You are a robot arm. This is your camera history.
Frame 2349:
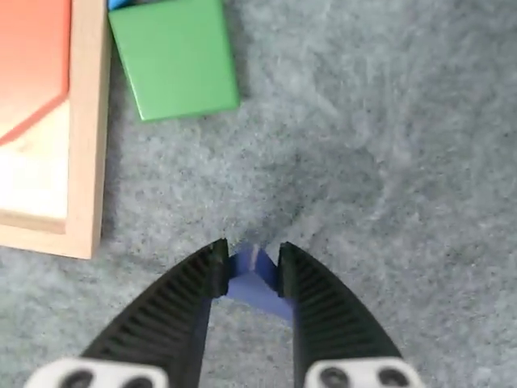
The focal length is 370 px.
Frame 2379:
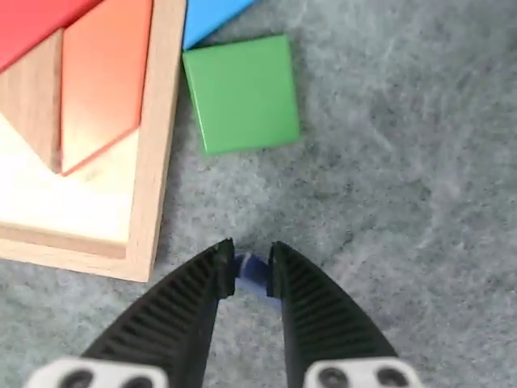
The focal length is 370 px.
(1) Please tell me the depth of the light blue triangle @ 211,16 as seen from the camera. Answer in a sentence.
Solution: From the lens, the light blue triangle @ 211,16 is about 11.7cm away.
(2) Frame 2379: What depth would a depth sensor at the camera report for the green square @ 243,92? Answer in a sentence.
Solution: The z-distance from the camera to the green square @ 243,92 is 12.5cm.
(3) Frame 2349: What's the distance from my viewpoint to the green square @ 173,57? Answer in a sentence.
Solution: The distance between the lens and the green square @ 173,57 is 12.0cm.
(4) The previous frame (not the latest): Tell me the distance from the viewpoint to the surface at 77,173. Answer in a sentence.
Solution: The z-distance from the camera to the surface at 77,173 is 13.3cm.
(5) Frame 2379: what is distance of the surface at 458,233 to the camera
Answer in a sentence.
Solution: The image puts the surface at 458,233 at a depth of 15.4cm.
